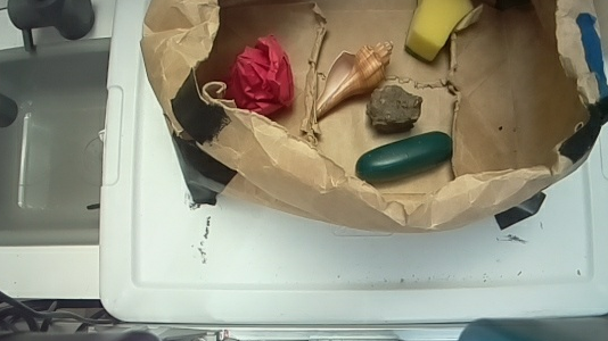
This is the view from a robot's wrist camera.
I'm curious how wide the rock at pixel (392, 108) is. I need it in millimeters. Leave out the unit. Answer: 37
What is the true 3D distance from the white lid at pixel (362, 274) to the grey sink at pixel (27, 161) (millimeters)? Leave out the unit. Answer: 371
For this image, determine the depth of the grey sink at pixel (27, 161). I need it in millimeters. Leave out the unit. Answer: 387
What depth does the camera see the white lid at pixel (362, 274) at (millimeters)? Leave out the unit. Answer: 283
